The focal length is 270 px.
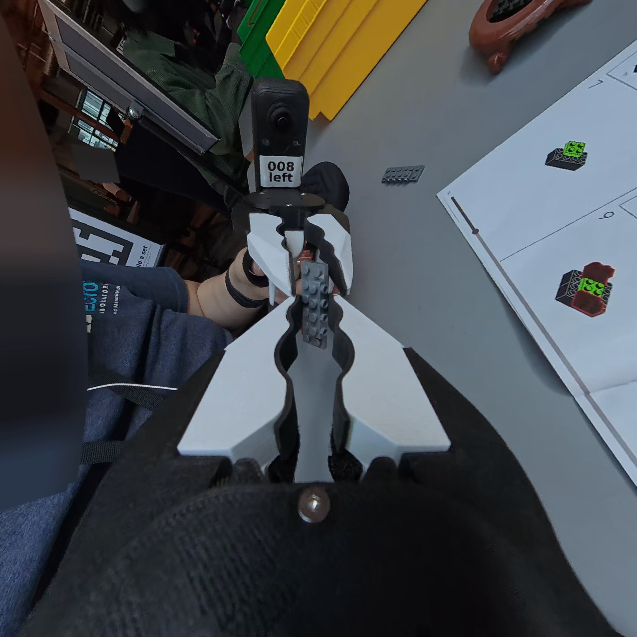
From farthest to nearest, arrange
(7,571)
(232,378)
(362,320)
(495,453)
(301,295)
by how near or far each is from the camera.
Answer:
(7,571) > (301,295) > (362,320) > (232,378) > (495,453)

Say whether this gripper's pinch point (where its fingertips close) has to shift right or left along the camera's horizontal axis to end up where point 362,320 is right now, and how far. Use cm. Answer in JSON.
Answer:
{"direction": "right", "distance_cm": 2.0}

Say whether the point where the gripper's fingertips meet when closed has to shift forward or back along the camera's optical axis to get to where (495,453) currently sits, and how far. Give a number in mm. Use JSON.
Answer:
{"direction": "back", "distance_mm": 91}

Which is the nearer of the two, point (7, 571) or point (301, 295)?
point (301, 295)

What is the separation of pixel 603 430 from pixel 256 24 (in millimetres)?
813

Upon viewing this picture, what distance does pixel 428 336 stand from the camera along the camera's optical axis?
0.218 meters

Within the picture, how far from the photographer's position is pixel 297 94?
202 mm

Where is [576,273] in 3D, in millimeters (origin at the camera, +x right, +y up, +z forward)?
(152, 27, 158)

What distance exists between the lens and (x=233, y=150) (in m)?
0.901

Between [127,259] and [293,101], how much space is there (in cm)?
77.9

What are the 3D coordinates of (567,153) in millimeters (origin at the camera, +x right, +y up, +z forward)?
(172, 114, 185)

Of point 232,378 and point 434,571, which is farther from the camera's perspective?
point 232,378

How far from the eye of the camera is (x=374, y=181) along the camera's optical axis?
0.318 meters

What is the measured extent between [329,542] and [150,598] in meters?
0.028

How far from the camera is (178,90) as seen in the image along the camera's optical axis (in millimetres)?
776

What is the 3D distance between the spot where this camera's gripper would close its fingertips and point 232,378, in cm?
8.1

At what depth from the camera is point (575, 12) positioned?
0.210m

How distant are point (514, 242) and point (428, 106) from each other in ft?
0.666

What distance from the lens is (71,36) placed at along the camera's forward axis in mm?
481

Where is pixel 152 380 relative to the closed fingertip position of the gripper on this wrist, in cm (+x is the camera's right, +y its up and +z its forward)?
(-18.0, -8.1, 14.0)

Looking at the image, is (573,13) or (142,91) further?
(142,91)

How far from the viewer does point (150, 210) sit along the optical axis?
2366mm

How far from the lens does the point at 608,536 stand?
12.7 centimetres

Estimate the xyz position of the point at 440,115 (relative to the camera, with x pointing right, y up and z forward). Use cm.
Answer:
(12.6, 21.0, 27.6)

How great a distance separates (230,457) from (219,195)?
1.414 meters

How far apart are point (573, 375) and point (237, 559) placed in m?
0.182

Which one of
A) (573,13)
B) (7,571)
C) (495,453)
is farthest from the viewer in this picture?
(573,13)
